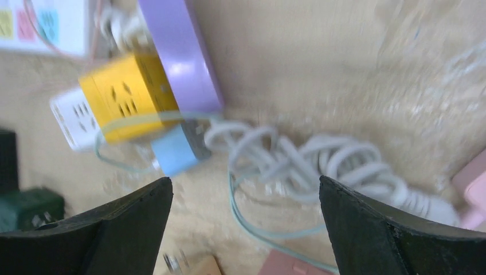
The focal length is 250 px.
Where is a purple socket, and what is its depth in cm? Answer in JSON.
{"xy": [169, 15], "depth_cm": 17.1}
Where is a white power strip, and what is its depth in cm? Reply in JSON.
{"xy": [70, 106], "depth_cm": 22.2}
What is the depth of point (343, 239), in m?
0.109
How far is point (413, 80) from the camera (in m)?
0.175
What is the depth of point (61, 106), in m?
0.225
